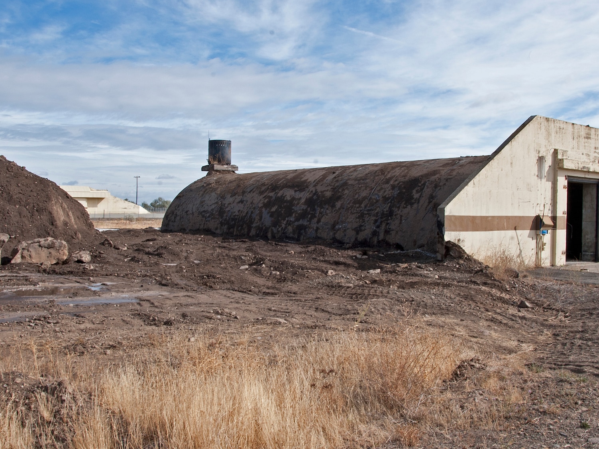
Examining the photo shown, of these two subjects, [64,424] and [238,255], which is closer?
[64,424]

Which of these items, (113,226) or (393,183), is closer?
(393,183)

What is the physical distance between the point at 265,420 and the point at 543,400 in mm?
2415

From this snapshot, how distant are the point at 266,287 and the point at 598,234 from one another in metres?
10.9

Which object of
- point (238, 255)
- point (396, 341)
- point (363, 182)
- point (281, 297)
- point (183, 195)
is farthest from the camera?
point (183, 195)

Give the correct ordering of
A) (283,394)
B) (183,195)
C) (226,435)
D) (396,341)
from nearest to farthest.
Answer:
(226,435)
(283,394)
(396,341)
(183,195)

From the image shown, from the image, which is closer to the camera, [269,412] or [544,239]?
[269,412]

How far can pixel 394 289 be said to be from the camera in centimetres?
983

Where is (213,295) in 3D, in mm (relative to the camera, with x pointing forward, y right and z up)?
(9826, -1512, -1242)

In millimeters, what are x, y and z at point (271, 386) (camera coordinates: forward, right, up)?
(4406, -223, -1275)

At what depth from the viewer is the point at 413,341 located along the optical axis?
18.5 feet

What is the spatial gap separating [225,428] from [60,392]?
1330mm

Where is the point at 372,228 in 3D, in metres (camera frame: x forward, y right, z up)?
(15.43, 2.02, -0.12)

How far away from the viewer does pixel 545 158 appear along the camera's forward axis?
14450mm

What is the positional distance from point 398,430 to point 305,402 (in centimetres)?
71

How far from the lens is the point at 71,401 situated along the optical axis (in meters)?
4.06

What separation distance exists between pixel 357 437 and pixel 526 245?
11651 mm

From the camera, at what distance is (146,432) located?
397 centimetres

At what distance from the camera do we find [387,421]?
4269 mm

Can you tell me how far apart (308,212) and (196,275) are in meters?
6.90

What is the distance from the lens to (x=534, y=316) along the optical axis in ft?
29.2

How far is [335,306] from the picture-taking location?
8748mm

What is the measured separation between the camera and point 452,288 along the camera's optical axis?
1017 centimetres
